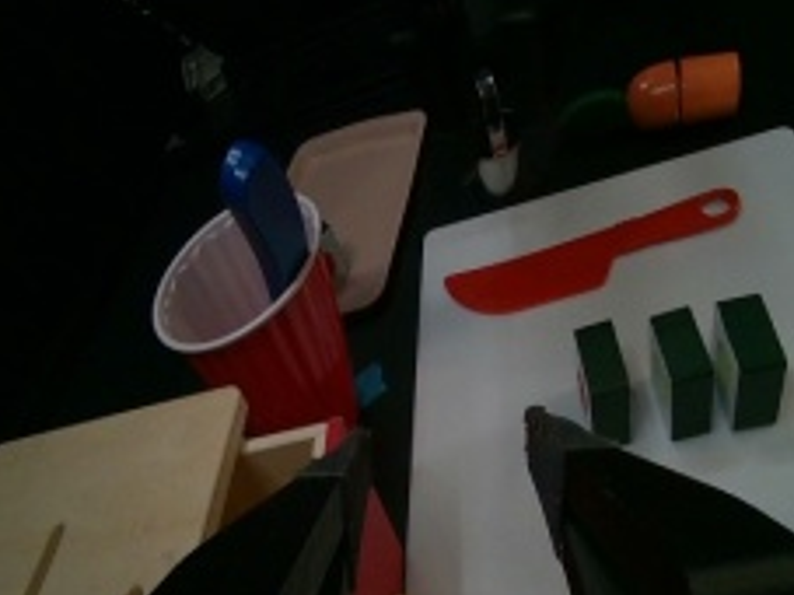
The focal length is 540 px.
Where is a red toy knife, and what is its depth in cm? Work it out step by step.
Pixel: (582, 260)
Edges: (458, 304), (740, 210)
Size in pixels = √((740 − 458)² + (304 − 210)²) = 297 px
Real size ≈ 17.8 cm
Depth = focal length × real size ÷ size in pixels = 540 × 17.8 ÷ 297 = 32.4 cm
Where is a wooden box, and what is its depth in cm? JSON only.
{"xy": [113, 554], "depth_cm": 20.3}
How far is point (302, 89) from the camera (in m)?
0.654
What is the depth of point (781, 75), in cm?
38.4
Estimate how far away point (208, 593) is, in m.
0.077
